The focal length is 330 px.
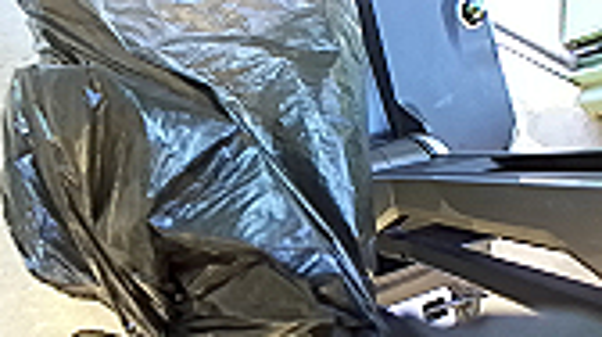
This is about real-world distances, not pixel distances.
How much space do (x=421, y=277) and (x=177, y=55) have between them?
1.434ft

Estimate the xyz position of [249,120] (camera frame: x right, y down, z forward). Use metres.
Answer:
(-0.021, -0.020, 0.131)

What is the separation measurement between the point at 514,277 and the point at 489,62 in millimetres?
486

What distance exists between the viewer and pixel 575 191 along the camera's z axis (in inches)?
5.56

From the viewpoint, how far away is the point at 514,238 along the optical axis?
0.589ft

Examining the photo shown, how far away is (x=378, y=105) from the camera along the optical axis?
1.669 feet

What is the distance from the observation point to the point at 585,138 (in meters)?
1.09

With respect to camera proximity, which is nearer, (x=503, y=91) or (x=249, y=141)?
(x=249, y=141)

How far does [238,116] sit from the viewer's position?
0.13 m

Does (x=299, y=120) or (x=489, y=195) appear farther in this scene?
(x=489, y=195)

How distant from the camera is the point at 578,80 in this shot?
1.08 meters

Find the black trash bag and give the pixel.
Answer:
[202, 181]

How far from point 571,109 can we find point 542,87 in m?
0.15

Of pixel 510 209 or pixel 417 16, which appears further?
pixel 417 16

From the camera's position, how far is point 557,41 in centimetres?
105.2

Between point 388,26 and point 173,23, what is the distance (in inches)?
17.66

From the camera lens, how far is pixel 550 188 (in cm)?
15.1

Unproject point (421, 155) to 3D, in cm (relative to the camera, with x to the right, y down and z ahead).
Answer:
(14.3, -1.5, 38.8)
